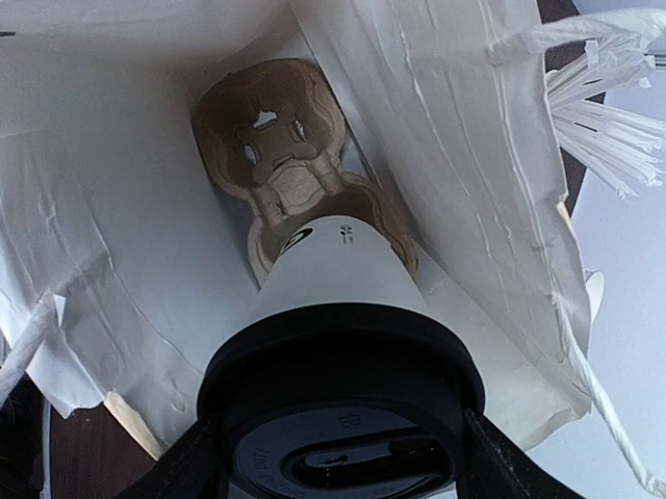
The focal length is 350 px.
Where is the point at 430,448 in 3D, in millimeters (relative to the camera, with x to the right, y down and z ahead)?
(26, 56, 85)

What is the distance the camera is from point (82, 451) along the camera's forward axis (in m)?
0.29

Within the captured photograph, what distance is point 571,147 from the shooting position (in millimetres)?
319

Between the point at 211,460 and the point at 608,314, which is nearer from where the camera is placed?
the point at 211,460

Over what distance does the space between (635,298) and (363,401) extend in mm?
659

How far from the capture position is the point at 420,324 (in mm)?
83

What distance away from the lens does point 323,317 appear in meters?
0.08

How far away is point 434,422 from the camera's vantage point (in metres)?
0.07

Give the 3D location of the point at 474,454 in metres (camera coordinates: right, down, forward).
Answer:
(0.037, 0.057, 0.081)

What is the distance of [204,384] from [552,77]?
393 mm

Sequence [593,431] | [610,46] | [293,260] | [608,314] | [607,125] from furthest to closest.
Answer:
[608,314] → [593,431] → [607,125] → [610,46] → [293,260]

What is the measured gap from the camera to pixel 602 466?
405mm

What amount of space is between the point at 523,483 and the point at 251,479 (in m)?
0.07

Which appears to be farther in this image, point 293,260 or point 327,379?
point 293,260

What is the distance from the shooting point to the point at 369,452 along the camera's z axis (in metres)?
0.09

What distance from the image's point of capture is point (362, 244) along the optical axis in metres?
0.14

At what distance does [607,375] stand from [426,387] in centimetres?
62.9

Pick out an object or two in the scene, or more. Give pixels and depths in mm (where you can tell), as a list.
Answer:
- white cup (338, 265): 120 mm
- cardboard carrier (276, 146)
- black lid (343, 353): 78 mm
